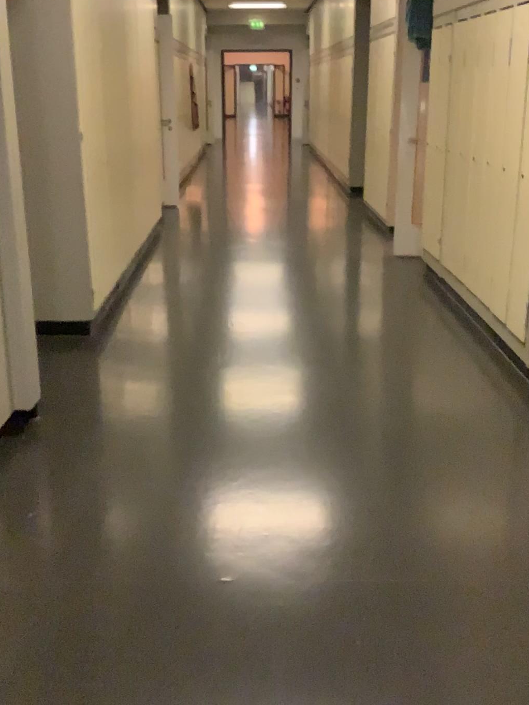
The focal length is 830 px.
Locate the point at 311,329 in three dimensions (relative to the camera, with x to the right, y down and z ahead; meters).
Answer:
(0.28, -0.14, 4.90)

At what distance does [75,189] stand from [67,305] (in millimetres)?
668

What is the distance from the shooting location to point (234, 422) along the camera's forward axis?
3.61 metres

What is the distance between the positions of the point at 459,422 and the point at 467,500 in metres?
0.71

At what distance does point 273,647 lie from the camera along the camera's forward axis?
219 centimetres

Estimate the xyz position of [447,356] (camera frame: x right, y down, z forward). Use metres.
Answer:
(0.98, 0.02, 4.45)

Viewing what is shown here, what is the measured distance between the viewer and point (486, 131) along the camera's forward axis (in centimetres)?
463

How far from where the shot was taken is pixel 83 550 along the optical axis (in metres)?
2.62

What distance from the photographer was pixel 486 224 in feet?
15.4

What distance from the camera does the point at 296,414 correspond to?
12.1 feet

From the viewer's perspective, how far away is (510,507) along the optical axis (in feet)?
9.45

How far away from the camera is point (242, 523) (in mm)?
2793

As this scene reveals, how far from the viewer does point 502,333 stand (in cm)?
455

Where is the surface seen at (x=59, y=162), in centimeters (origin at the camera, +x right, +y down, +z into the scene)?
(-110, -102, 441)

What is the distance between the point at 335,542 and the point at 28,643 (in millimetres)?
990

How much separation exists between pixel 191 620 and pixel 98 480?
36.6 inches

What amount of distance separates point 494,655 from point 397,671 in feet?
0.86
